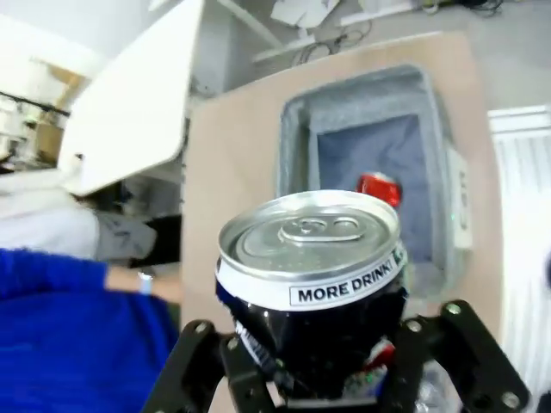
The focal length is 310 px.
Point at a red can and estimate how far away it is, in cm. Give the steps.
Pixel: (374, 184)
Endpoints: (359, 178), (401, 196)
Span in the image = sqrt((401 - 359)^2 + (196 - 178)^2) = 46 px
True span: about 6.2 cm
Depth = focal length * true span / span in the image = 310 * 6.2 / 46 = 41.8 cm
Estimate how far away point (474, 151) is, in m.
0.351
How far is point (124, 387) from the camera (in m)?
0.530
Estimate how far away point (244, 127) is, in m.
0.589
